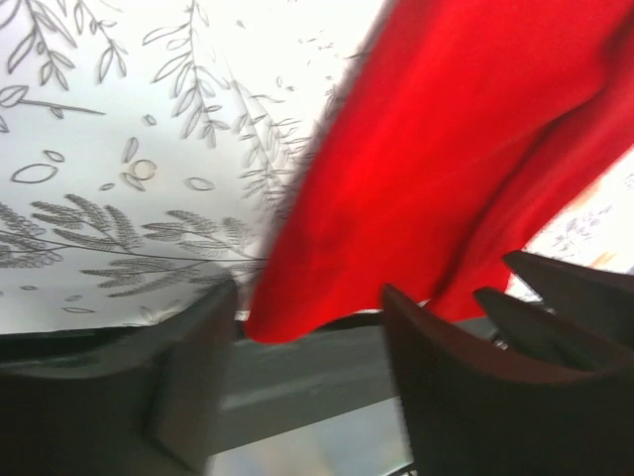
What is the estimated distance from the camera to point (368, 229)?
161mm

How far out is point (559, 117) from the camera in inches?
7.07

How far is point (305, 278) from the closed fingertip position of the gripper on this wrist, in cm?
0.4

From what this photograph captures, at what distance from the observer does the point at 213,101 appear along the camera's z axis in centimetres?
9.7

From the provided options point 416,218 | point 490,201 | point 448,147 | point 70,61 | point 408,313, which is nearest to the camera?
point 70,61

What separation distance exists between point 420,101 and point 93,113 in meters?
0.10

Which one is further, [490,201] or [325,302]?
[490,201]

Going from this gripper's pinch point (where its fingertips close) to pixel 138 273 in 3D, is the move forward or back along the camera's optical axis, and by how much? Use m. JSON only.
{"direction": "back", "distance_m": 0.027}

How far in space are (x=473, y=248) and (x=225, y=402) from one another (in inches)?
6.36

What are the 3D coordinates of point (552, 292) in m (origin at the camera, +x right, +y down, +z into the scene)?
(0.123, 0.026, 0.195)

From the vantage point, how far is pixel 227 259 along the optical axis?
0.453ft

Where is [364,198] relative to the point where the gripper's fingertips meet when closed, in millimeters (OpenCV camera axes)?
(22, -34, -6)

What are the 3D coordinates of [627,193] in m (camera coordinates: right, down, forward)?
(0.268, -0.040, 0.323)

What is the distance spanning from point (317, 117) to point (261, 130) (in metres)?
0.02

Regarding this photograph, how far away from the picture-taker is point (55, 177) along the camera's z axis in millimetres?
90

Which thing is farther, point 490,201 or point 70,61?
point 490,201

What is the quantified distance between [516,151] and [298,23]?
0.439ft

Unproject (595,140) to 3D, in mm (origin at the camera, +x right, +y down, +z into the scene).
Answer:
(141, -50, 188)

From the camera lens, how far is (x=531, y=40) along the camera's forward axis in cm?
13.6

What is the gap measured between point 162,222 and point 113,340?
0.05 metres

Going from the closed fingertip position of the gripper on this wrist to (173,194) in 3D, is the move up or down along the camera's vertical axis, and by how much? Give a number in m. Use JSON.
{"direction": "up", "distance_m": 0.031}

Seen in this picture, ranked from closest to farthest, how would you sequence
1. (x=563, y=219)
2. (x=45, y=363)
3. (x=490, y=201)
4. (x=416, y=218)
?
(x=45, y=363) < (x=416, y=218) < (x=490, y=201) < (x=563, y=219)

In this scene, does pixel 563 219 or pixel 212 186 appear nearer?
pixel 212 186

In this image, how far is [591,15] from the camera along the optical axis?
14.3 cm

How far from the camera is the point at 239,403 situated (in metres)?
0.23

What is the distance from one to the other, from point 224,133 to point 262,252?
0.05 metres

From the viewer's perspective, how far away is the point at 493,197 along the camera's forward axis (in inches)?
7.77
